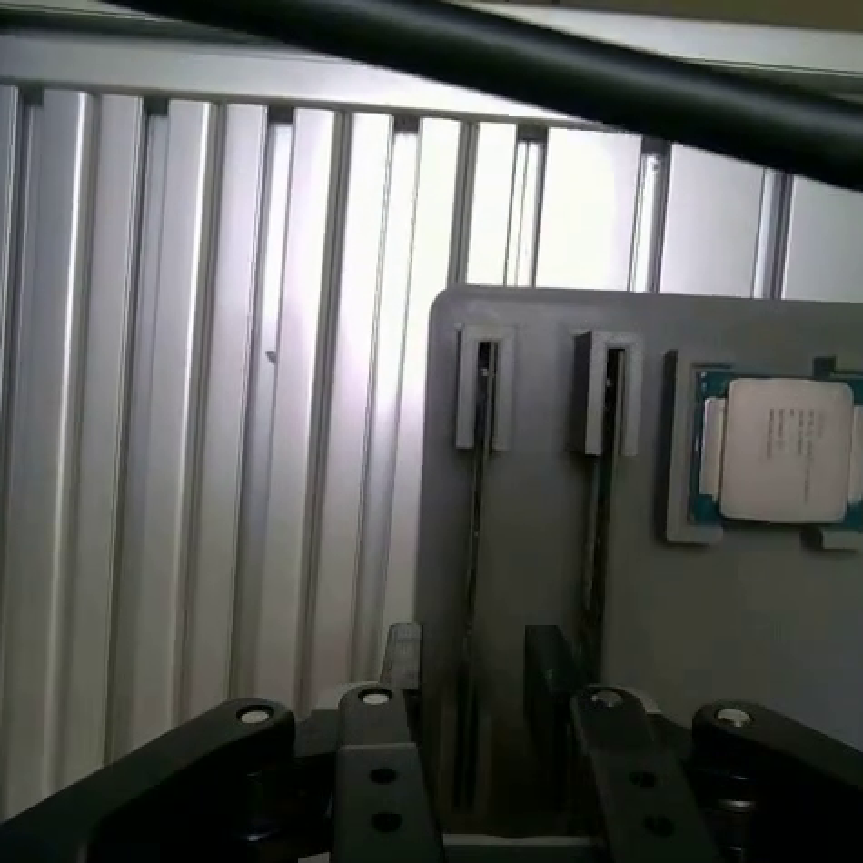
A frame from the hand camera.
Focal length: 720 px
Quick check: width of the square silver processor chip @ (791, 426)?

0.038 m

